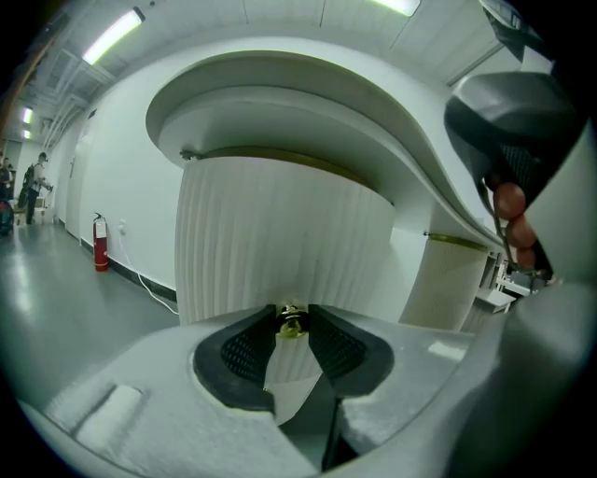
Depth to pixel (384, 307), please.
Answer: 76.8 cm.
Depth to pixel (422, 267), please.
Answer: 47.4 cm.
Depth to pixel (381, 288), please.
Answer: 76.4 cm.
